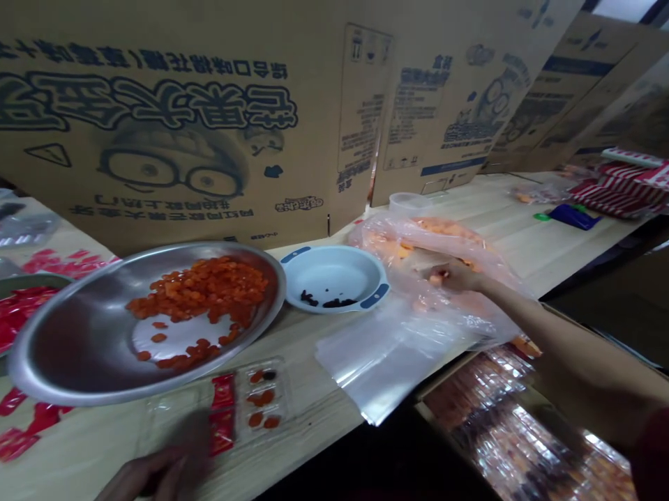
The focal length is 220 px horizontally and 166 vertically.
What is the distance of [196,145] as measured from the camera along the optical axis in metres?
0.38

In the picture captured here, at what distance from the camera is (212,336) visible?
0.45m

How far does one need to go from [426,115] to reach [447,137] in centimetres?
17.3

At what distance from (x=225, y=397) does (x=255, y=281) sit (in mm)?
259

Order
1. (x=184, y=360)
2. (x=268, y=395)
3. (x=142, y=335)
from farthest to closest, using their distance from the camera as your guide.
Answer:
(x=142, y=335) → (x=184, y=360) → (x=268, y=395)

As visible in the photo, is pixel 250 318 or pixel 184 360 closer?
pixel 184 360

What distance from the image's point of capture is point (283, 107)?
36.4 cm

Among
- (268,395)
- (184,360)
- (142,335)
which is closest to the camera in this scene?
(268,395)

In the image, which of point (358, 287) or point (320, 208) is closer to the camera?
point (358, 287)

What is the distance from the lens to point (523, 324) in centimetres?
31.4

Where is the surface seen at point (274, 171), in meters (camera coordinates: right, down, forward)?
(-0.117, -0.208, 0.453)

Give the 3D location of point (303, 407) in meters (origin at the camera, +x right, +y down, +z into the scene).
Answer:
(-0.047, 0.323, 0.344)

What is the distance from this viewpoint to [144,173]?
0.39 m

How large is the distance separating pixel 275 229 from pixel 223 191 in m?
0.17

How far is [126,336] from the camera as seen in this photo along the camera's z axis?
0.44 meters

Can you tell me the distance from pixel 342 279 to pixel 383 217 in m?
0.22

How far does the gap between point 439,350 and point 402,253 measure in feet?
1.09

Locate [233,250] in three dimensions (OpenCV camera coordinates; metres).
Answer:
(-0.226, 0.000, 0.525)

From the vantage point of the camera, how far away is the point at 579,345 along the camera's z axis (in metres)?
0.25

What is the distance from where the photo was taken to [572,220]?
0.80 metres

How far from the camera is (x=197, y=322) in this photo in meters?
0.47

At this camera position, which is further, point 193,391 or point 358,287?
point 358,287

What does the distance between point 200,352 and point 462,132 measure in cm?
113.6
